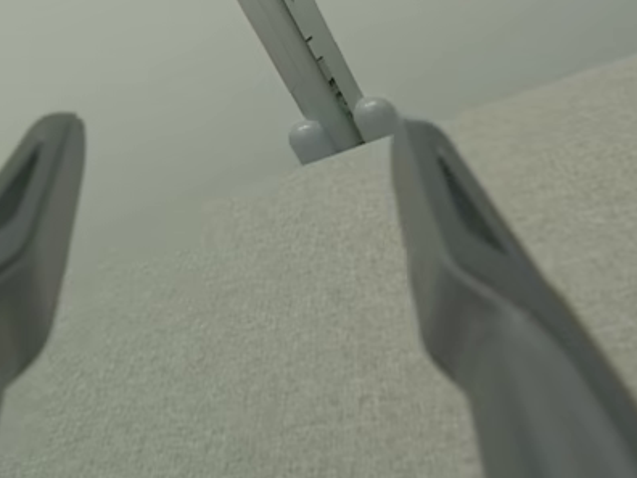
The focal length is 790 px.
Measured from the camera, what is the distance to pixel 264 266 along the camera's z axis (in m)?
0.397

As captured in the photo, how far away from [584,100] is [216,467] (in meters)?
0.246

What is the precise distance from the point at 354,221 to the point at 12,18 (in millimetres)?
518

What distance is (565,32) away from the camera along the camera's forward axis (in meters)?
0.696

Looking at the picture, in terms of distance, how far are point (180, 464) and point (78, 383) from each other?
0.097m

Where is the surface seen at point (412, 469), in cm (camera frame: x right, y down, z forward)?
(2.9, 7.1, 26.8)

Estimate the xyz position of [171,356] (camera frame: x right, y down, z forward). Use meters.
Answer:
(-0.067, 0.053, 0.370)

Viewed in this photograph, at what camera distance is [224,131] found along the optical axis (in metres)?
0.800

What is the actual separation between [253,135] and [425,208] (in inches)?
28.45

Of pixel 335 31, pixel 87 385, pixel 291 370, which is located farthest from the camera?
pixel 335 31

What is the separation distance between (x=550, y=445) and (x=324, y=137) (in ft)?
2.380

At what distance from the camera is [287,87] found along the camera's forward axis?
0.761 m

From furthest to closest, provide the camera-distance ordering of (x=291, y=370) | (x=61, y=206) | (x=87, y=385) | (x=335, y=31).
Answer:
(x=335, y=31), (x=87, y=385), (x=291, y=370), (x=61, y=206)

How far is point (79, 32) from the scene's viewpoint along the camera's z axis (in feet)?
2.442

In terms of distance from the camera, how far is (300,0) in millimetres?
703

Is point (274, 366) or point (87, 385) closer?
point (274, 366)

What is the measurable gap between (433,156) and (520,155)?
29.4 centimetres

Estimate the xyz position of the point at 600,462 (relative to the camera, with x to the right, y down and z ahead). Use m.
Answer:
(0.022, 0.017, 0.067)

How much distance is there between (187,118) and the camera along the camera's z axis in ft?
2.607

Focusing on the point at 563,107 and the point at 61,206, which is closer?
the point at 61,206

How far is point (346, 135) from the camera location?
0.794 metres

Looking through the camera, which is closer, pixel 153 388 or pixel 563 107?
pixel 153 388

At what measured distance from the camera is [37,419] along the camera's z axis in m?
0.378
